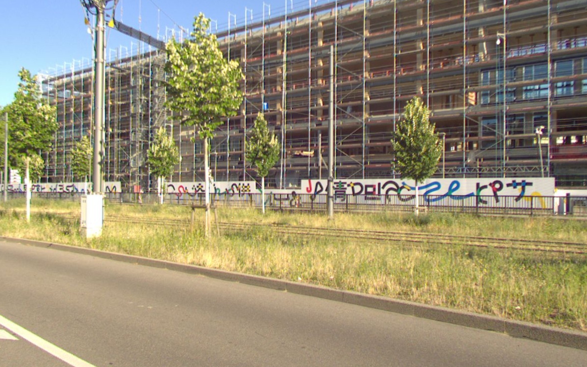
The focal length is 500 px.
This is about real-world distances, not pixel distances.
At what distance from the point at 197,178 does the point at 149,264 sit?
5450cm

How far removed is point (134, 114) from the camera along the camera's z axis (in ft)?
223

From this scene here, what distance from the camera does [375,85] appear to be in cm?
4959

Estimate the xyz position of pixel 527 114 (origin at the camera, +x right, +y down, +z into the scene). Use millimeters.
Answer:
(18676, -5341, 41858)

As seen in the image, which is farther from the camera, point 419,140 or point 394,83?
point 394,83

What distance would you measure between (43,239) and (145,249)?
4.67 m

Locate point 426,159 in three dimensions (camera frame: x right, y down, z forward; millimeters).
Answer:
(6482, -1142, 25124)

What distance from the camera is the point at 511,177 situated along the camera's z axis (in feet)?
139

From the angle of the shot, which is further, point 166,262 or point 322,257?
point 322,257

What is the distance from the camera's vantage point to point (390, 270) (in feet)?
28.1

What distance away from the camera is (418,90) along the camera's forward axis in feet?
155

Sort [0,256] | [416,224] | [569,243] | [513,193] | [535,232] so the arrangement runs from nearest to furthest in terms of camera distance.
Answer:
[0,256] → [569,243] → [535,232] → [416,224] → [513,193]

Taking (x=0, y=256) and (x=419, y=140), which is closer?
(x=0, y=256)

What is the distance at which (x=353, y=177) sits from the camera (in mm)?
51599

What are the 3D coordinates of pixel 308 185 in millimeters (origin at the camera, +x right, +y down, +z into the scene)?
(1286, 158, 45368)

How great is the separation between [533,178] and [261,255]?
30.3 m

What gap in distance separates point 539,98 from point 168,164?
29.2 metres

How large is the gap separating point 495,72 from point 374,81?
1028 cm

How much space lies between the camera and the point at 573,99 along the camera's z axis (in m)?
40.3

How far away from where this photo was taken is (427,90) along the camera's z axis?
1763 inches

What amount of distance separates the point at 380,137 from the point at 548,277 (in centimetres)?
5075

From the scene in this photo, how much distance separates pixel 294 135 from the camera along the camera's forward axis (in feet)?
187

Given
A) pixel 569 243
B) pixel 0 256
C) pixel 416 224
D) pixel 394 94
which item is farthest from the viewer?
pixel 394 94
